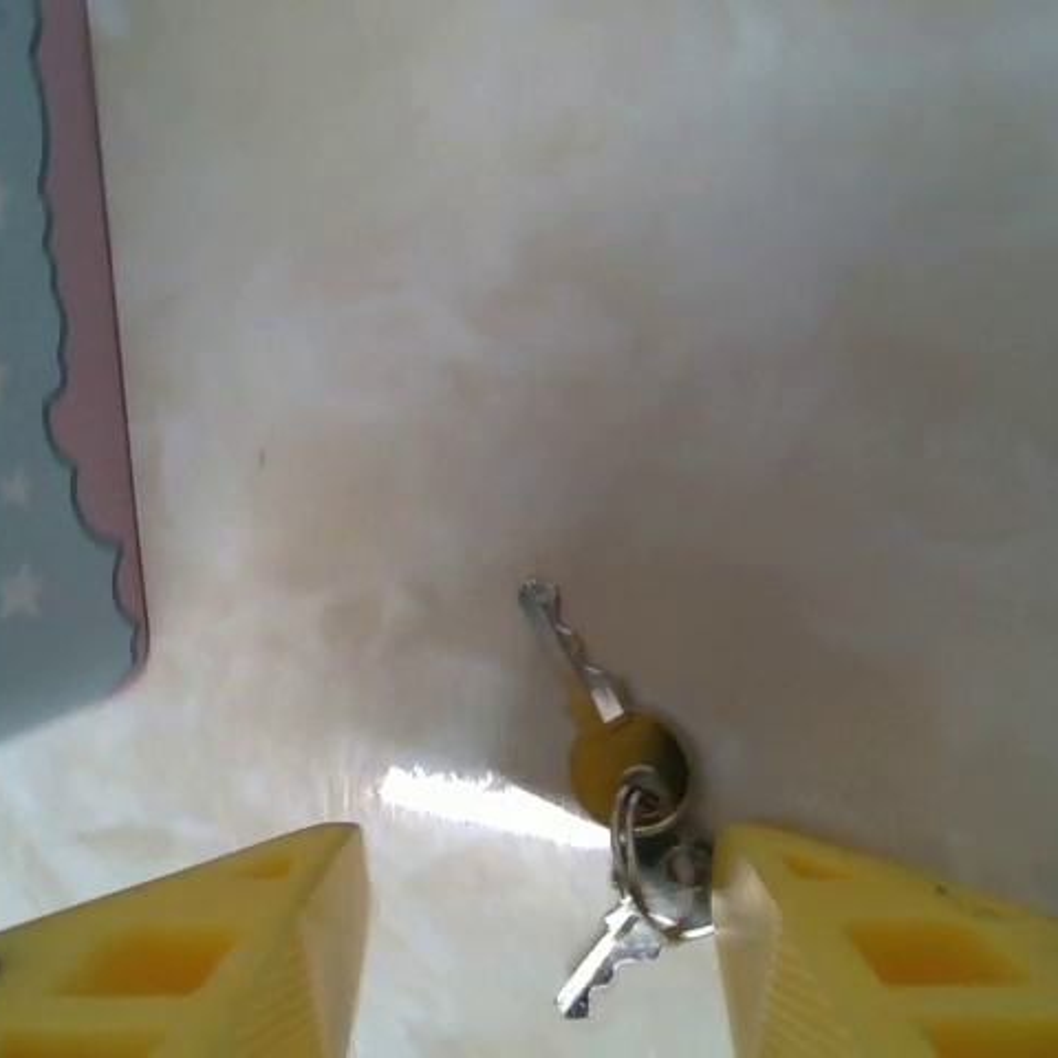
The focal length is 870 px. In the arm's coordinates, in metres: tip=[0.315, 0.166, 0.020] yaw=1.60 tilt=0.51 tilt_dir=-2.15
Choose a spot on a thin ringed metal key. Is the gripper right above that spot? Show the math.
Thin ringed metal key: at (620, 761)
Going straight down, the gripper lands at: (573, 827)
Error right in the image ≈ 0.005 m
Error up in the image ≈ 0.009 m
Image right, in the arm's axes = (cos(yaw), sin(yaw)) = (cos(1.60), sin(1.60)) = (-0.029, 1.000)
Image up, in the arm's axes = (-sin(yaw), cos(yaw)) = (-1.000, -0.029)
Move = error right × image right + error up × image up = 0.005 × (-0.029, 1.000) + 0.009 × (-1.000, -0.029) = (-0.009, 0.005) m
Goal = tip + move = (0.315, 0.166) + (-0.009, 0.005) = (0.306, 0.171) m
Length of the move = √((-0.009)² + 0.005²) = 0.010 m
Lined up (within 0.02 m)? 0.010 < 0.02, so yes
